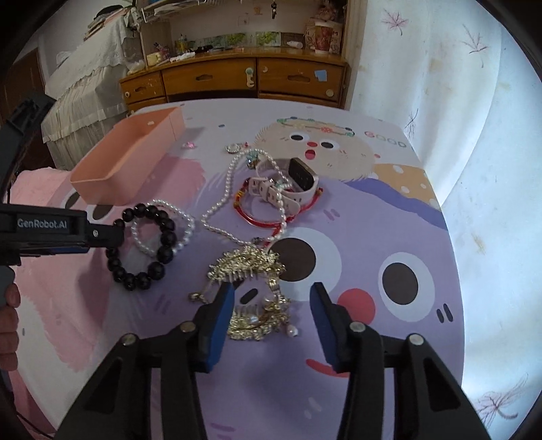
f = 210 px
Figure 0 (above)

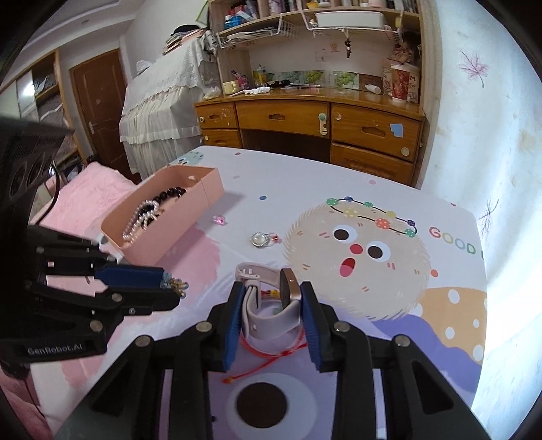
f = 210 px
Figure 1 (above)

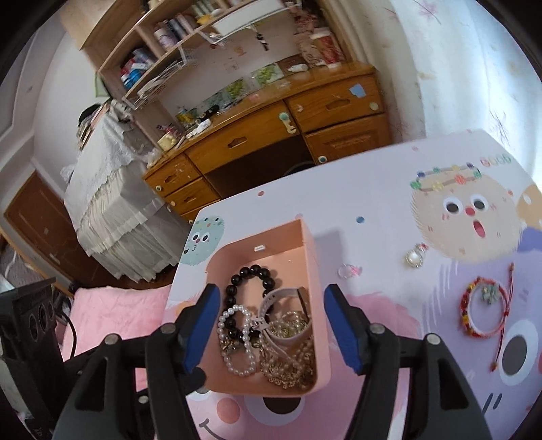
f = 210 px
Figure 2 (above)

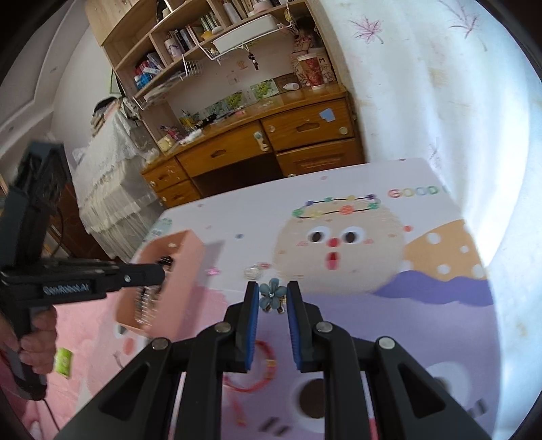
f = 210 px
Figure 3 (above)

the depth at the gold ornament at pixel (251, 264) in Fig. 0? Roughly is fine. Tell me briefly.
About 162 millimetres.
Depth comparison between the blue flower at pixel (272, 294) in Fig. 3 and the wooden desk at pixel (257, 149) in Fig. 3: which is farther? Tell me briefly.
The wooden desk, by depth.
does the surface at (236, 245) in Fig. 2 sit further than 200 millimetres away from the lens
Yep.
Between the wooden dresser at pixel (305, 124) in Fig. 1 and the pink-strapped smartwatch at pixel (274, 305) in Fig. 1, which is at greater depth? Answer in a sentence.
My answer is the wooden dresser.
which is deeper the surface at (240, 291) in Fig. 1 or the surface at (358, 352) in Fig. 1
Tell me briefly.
The surface at (240, 291) in Fig. 1, by depth.
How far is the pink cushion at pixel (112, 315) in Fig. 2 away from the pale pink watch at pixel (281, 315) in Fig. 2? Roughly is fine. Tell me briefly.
Looks like 856 millimetres.
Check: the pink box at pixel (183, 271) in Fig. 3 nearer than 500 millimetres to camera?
Yep.
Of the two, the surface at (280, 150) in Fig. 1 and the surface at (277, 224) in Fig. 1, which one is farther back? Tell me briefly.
Probably the surface at (280, 150) in Fig. 1.
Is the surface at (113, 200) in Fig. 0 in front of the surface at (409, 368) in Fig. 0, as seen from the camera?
Nope.
